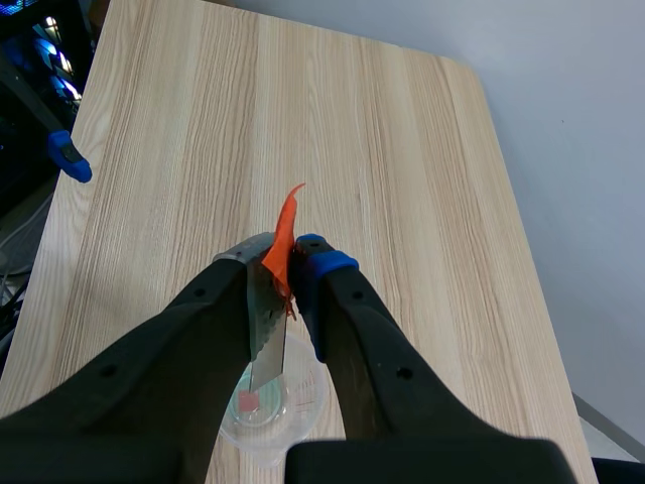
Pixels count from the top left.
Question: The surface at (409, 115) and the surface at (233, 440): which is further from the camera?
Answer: The surface at (409, 115) is further away.

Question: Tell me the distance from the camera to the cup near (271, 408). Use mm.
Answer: That's 380mm.

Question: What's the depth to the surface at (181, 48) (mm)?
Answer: About 549mm from the camera.

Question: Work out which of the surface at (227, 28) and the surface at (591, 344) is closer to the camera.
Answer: The surface at (227, 28), by the look of it.

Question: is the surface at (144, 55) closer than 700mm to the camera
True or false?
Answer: True

